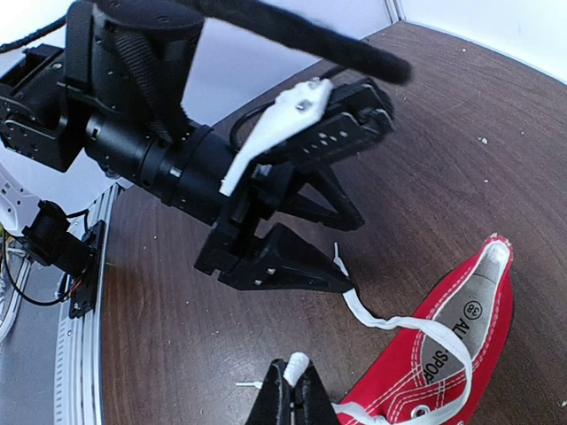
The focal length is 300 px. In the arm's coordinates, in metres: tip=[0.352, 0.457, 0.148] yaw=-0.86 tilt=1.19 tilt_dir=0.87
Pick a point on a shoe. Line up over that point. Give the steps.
Shoe: at (423, 381)
Where the gripper would land: (350, 395)
Error right in the image ≈ 0.043 m
Error up in the image ≈ -0.002 m
Image right, in the arm's axes = (cos(yaw), sin(yaw)) = (cos(-0.86), sin(-0.86)) = (0.652, -0.758)
Image up, in the arm's axes = (-sin(yaw), cos(yaw)) = (0.758, 0.652)
Move = error right × image right + error up × image up = 0.043 × (0.652, -0.758) + (-0.002) × (0.758, 0.652) = (0.027, -0.034) m
New position = tip + move = (0.352, 0.457) + (0.027, -0.034) = (0.379, 0.423) m
Distance to move = √(0.027² + (-0.034)²) = 0.043 m
Lined up before moving (within 0.02 m)? 0.043 ≥ 0.02, so no
